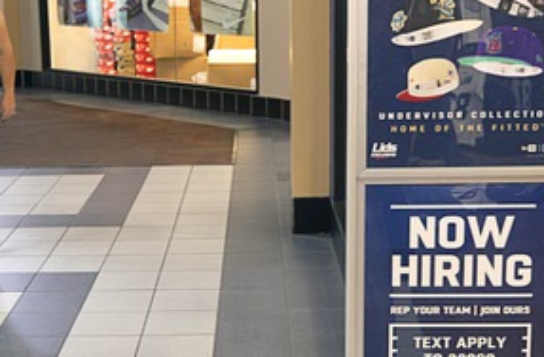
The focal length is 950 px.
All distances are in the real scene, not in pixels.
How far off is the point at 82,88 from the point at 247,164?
4.67m

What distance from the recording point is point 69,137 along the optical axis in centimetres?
832

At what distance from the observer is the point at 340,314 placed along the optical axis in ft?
13.1

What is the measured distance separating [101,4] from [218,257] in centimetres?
661

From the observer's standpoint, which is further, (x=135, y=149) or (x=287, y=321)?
(x=135, y=149)

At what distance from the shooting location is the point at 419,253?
2.52 meters

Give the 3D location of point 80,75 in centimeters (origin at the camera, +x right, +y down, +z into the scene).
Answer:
(-227, -122, 1121)

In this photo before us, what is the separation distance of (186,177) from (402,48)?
441 centimetres

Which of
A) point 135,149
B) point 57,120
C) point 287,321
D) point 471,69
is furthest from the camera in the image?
point 57,120

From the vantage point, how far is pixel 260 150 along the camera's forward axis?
7606mm

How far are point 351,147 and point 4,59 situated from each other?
2707 mm

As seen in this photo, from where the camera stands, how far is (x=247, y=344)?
3681 mm

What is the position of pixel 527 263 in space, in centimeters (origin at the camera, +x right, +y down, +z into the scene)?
(67, 22, 252)

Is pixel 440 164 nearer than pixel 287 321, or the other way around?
pixel 440 164

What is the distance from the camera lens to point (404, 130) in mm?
2430

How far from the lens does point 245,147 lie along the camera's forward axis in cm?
778

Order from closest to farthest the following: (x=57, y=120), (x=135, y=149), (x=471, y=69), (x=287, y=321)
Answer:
(x=471, y=69) → (x=287, y=321) → (x=135, y=149) → (x=57, y=120)

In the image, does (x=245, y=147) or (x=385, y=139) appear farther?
(x=245, y=147)

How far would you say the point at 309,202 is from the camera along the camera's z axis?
5.17 metres

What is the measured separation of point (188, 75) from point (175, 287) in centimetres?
594

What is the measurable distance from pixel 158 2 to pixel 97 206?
4694mm

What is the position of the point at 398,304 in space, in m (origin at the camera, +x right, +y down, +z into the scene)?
(0.34, 0.34, 2.56)

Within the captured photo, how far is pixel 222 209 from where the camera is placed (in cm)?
578
